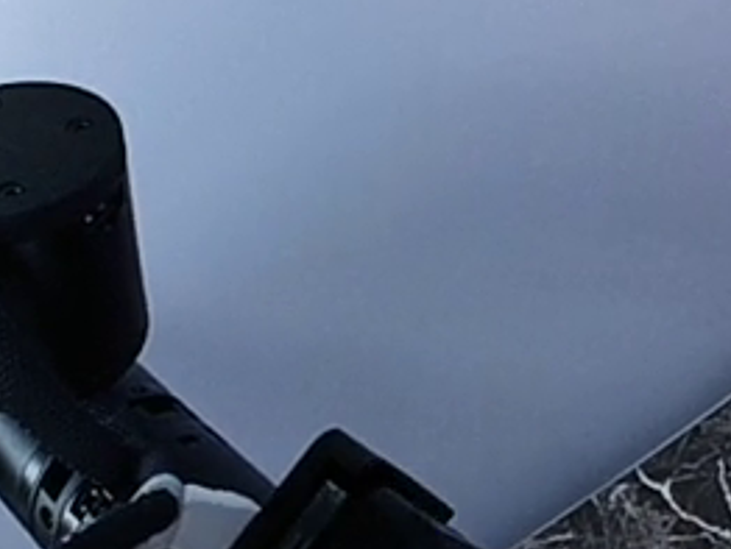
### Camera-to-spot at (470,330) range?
The depth is 71.0 centimeters.

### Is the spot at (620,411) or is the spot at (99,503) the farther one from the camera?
The spot at (620,411), I'd say.

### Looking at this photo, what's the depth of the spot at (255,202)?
65.2 centimeters or so.

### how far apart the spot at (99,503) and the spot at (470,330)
Roughly 50.4 centimeters.

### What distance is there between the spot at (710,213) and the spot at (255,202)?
That's roughly 34.5 centimeters.

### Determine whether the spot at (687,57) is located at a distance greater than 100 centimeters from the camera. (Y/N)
N

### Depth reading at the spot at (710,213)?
I'd say 70.5 centimeters.

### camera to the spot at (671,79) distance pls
The camera is 66.2 centimeters from the spot at (671,79).

